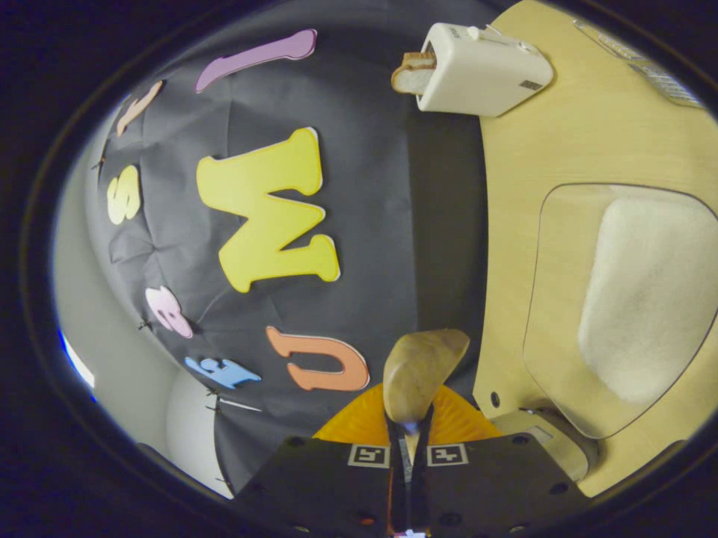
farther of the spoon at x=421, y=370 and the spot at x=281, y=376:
spot at x=281, y=376
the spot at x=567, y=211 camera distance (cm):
25.9
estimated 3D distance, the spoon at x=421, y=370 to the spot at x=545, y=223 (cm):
38.4
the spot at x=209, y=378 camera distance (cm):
81.6
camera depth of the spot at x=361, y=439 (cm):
7.4
